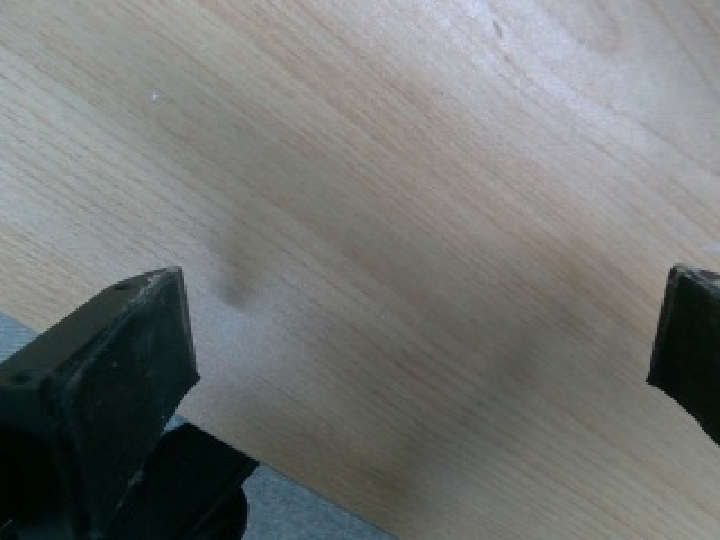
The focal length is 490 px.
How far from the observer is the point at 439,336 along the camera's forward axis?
10.3 cm

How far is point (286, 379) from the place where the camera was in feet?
0.354

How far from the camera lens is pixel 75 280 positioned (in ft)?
0.346

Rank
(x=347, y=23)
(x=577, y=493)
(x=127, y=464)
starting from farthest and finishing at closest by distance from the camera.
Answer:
(x=577, y=493) > (x=347, y=23) > (x=127, y=464)

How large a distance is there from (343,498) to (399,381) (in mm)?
33

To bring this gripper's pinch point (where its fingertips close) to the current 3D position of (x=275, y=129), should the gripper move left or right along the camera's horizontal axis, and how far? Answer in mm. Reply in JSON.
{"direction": "left", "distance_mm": 33}

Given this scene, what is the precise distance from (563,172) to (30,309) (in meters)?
0.113

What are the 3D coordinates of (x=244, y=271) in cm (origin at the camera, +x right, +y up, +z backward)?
(-2.3, 0.0, -10.2)

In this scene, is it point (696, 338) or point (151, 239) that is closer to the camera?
point (696, 338)

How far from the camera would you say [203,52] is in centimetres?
9.2

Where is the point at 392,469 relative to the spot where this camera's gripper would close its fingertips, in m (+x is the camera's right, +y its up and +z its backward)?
(-0.009, -0.039, -0.001)

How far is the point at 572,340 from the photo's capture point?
0.332ft

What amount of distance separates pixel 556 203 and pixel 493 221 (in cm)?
1.3

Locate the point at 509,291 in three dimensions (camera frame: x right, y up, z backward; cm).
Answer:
(3.1, -0.4, -9.9)

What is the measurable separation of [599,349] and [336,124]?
0.236 ft

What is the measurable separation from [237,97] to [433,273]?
51 mm

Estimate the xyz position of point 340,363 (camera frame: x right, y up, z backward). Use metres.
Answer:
(-0.004, -0.020, -0.106)

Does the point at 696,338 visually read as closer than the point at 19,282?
Yes

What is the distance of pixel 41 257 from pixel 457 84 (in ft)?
0.296

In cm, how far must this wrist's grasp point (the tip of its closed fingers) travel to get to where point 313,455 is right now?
4.5

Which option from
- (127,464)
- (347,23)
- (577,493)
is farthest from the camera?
(577,493)

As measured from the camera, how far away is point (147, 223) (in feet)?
0.331

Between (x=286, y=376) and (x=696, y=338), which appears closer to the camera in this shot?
(x=696, y=338)

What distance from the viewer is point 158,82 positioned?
0.306 feet

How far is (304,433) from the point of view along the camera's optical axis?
0.111 metres

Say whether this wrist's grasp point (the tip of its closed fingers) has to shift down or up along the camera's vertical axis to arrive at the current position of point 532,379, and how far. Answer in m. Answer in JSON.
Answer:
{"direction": "down", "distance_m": 0.017}

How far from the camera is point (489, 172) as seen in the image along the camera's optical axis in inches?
3.68
